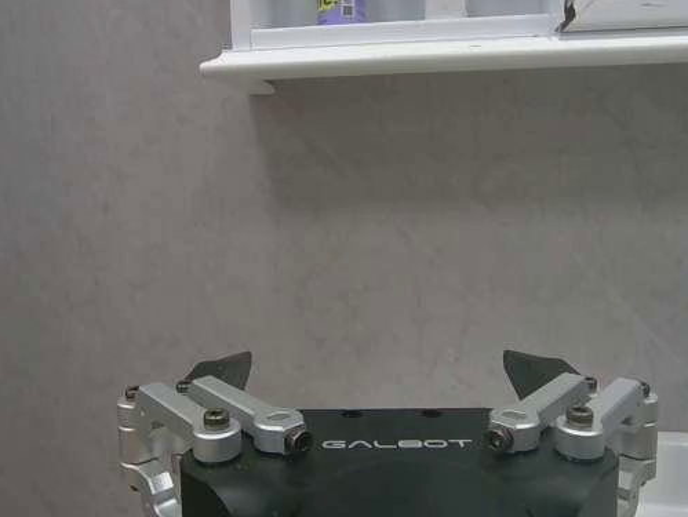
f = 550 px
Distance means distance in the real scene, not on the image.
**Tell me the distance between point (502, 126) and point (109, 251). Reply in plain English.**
The vector from point (502, 126) to point (109, 251) has a length of 45.1 cm.

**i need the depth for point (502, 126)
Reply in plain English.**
Point (502, 126) lies at roughly 53.2 cm from the camera.

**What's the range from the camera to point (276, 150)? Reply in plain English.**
The estimated depth of point (276, 150) from the camera is 57.2 cm.

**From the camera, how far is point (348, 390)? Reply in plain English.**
Point (348, 390) is at a depth of 60.6 cm.

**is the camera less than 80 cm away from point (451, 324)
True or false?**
True

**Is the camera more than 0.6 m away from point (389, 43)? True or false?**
False

